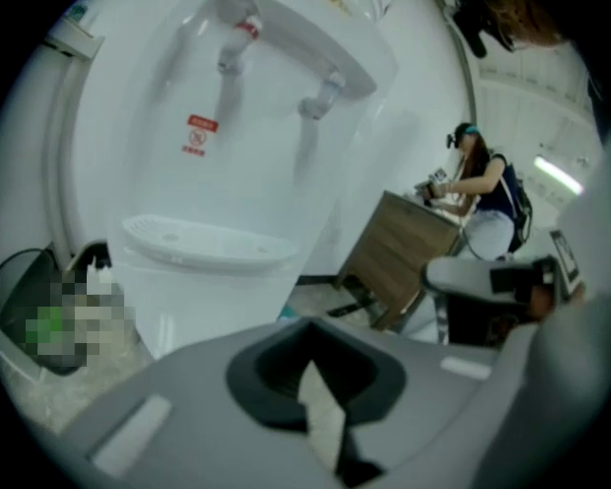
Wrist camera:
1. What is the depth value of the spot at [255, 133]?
5.9 inches.
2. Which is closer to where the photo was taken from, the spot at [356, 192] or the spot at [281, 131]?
The spot at [281, 131].
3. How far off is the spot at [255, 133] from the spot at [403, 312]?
36.7 inches.
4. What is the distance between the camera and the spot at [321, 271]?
36.7 inches.
